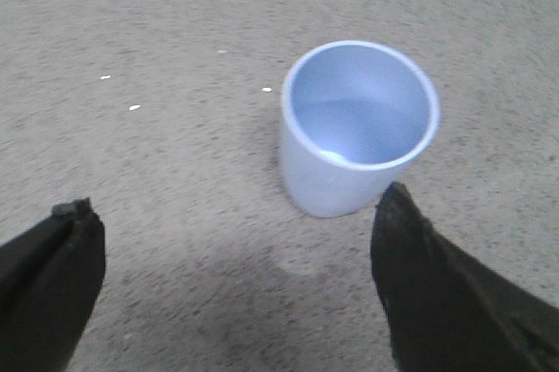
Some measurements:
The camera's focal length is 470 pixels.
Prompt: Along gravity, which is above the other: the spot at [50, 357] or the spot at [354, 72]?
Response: spot at [50, 357]

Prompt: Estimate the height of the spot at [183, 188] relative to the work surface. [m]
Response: 0.000

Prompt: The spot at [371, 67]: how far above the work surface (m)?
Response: 0.093

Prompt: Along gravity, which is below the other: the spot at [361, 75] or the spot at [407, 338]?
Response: spot at [361, 75]

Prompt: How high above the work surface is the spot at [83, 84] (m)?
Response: 0.000

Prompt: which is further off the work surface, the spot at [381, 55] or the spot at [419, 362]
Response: spot at [419, 362]

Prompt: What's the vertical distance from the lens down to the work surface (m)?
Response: 0.305

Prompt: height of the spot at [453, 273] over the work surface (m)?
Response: 0.222

